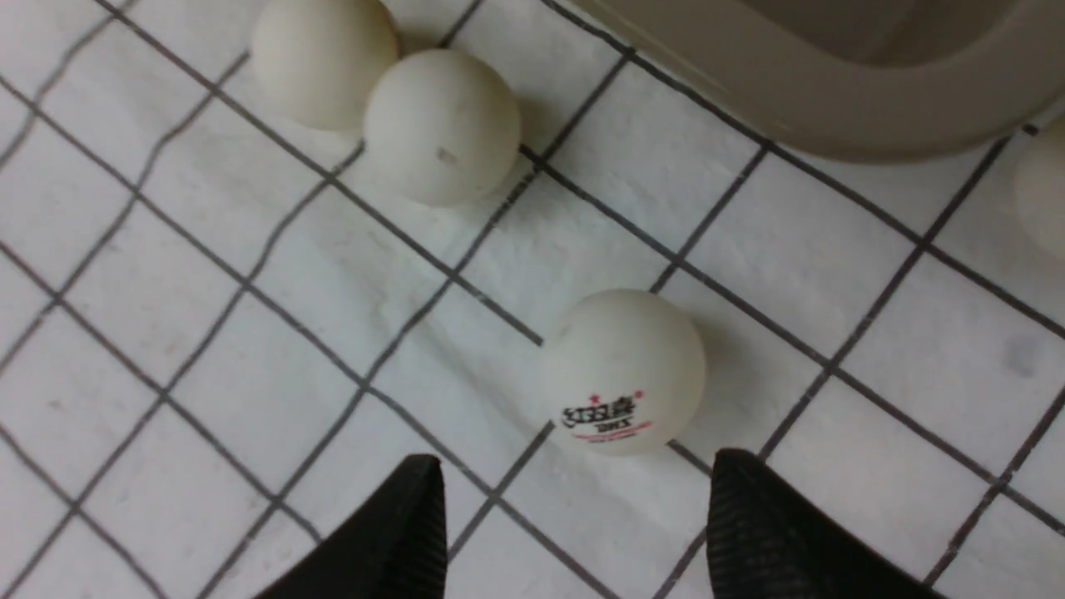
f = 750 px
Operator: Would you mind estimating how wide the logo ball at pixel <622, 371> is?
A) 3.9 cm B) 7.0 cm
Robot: A
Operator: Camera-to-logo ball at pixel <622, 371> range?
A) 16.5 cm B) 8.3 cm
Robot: A
